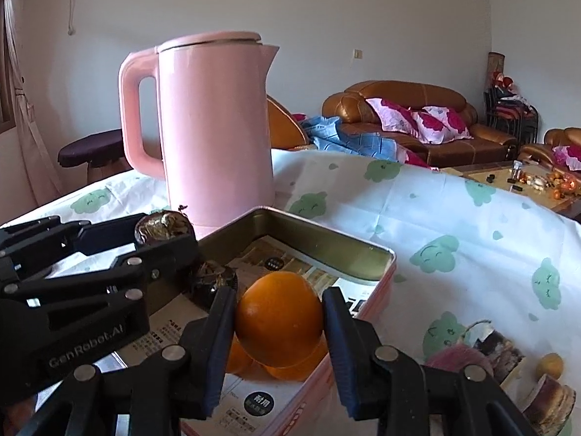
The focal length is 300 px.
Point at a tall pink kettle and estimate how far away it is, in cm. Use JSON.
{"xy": [217, 168], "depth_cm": 32.5}
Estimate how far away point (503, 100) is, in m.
2.79
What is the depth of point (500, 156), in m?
2.42
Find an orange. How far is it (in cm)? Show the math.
Pixel: (279, 313)
Edges: (242, 345), (317, 297)
Size in pixels = sqrt((317 - 242)**2 + (345 - 297)**2) = 89 px
Physical size ~ 3.4 cm
Distance from the camera = focal length * physical size / size in pixels = 300 * 3.4 / 89 = 11.5 cm
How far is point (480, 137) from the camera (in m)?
2.61
